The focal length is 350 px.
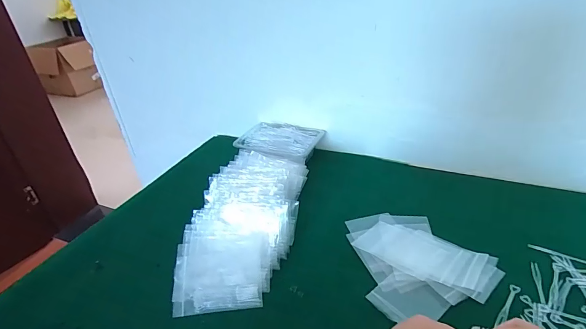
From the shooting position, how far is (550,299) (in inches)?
17.11

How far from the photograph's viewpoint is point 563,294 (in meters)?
0.440

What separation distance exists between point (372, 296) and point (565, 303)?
23.8 cm

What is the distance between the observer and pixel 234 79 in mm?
1171

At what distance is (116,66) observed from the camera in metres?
0.964

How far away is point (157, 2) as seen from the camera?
969 mm

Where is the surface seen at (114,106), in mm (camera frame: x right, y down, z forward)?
(-511, -165, 999)

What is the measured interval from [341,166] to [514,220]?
31.2cm

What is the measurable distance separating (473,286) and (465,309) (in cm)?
3.3

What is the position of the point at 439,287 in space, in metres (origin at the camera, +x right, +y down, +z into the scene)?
(0.194, 0.163, 0.455)

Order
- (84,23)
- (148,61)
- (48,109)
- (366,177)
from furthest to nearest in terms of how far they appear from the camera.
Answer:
(48,109)
(148,61)
(84,23)
(366,177)

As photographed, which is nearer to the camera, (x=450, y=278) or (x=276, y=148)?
(x=450, y=278)

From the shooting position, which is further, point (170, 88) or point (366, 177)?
point (170, 88)

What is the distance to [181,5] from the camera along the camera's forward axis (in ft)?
3.266

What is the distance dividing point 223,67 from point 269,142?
0.508 m

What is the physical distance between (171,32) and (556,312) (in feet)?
3.532

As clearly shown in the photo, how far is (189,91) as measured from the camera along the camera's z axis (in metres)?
1.113

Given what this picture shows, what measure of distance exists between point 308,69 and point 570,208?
2.862 ft

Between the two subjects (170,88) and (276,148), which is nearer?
(276,148)

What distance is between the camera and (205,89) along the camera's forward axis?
3.740 feet

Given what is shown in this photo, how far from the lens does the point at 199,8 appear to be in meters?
1.021

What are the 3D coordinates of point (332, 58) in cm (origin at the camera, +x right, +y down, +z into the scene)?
(10.4, -28.2, 93.0)

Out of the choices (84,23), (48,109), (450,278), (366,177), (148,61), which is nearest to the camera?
(450,278)
